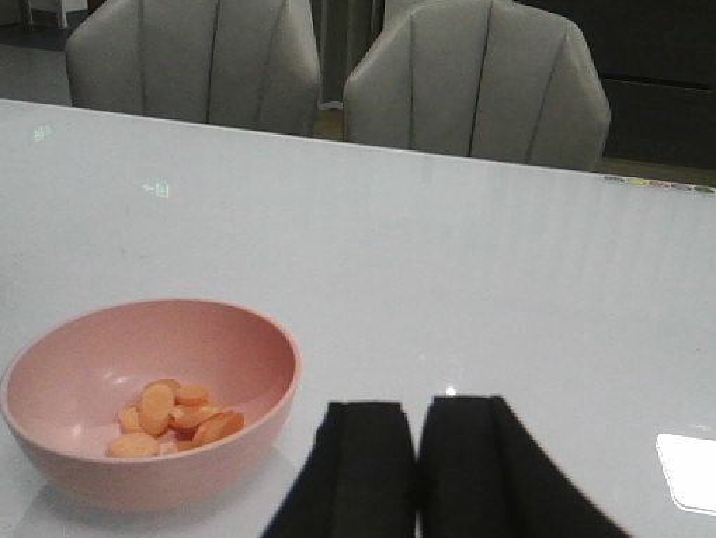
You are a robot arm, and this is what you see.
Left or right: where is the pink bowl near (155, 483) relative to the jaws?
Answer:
left
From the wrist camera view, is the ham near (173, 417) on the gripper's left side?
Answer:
yes
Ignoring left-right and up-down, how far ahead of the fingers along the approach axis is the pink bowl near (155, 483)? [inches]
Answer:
5.4 inches
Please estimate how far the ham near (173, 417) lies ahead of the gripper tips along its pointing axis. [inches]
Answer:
8.3 inches
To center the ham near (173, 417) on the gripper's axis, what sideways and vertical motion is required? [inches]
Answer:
left 4.8 inches / down 5.2 inches
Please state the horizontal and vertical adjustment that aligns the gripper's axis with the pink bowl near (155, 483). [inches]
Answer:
left 4.1 inches / down 4.5 inches
